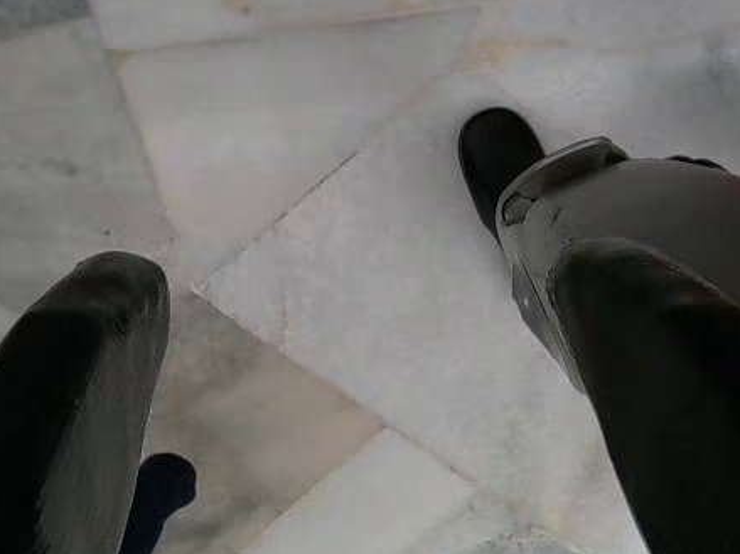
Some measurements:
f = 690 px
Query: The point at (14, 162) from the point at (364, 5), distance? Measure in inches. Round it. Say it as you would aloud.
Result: fourteen inches
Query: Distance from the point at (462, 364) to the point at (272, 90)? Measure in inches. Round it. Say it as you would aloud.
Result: twelve inches
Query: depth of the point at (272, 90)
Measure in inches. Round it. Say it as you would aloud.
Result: twenty-four inches
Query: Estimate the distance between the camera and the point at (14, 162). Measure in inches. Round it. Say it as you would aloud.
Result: twenty-five inches
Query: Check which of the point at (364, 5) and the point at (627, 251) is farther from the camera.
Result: the point at (364, 5)
